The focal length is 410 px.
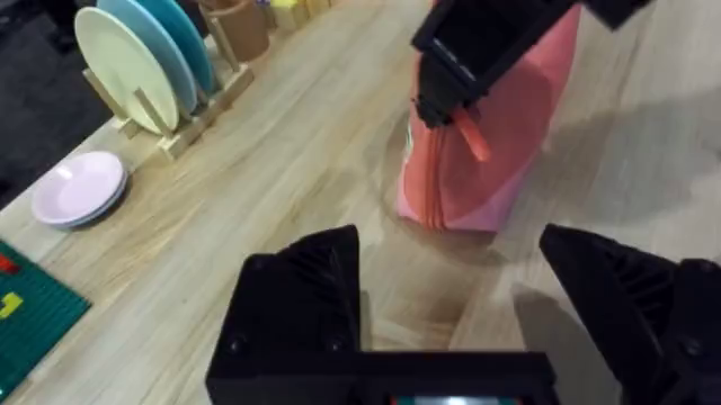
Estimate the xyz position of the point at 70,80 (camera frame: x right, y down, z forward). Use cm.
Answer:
(-136.8, -60.3, 195.5)

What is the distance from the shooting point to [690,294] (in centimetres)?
12.4

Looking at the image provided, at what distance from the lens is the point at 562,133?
0.341m

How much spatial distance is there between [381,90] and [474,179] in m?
0.179

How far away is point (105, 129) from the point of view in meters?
0.428

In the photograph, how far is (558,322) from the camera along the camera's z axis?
0.255 m

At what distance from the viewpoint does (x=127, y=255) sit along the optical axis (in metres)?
0.330

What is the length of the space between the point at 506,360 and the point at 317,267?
85 millimetres

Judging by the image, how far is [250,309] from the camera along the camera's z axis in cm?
15.0

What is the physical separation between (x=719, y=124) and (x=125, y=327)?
1.567 feet

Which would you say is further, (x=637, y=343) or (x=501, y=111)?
(x=501, y=111)

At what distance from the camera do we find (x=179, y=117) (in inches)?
15.42

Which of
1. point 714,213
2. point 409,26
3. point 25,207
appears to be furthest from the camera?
point 409,26

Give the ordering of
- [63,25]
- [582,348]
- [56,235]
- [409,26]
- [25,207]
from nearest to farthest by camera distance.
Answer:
[582,348], [56,235], [25,207], [409,26], [63,25]

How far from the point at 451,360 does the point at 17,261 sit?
1.241 feet

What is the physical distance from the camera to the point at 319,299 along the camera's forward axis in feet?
0.516

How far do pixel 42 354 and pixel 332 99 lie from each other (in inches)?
12.23

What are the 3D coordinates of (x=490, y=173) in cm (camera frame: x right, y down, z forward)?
(8.6, -2.1, 26.3)

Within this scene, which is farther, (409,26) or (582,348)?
(409,26)

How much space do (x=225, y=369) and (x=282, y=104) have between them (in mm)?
326

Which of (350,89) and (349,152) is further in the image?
(350,89)

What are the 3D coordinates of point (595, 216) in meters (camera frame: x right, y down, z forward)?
(0.170, 0.007, 0.293)

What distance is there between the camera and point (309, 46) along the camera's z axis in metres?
0.464
